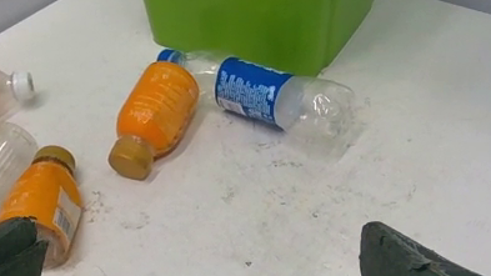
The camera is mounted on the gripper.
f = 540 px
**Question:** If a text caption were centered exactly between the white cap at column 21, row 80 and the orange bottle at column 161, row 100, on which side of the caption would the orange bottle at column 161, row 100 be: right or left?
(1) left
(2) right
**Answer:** 2

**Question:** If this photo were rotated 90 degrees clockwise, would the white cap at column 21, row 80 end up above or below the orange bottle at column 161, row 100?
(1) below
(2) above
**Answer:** 2

